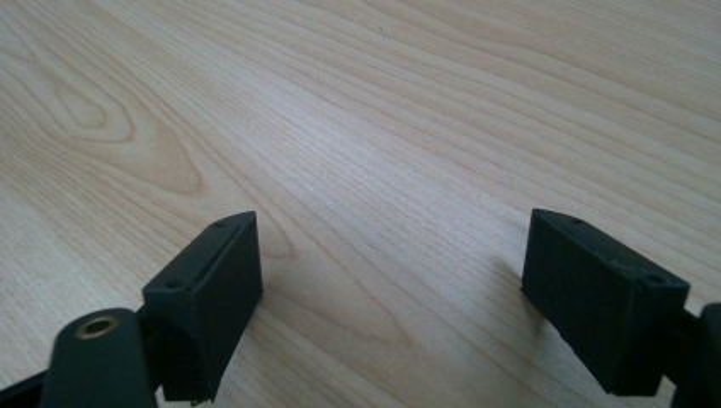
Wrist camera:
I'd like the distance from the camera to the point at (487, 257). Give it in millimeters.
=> 108 mm, roughly.
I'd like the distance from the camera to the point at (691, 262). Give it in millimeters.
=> 107 mm, roughly.
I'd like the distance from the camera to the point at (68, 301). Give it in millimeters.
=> 102 mm, roughly.
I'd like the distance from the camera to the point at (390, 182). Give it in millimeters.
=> 122 mm, roughly.
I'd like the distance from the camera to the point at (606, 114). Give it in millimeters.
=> 136 mm, roughly.
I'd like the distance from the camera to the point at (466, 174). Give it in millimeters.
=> 123 mm, roughly.
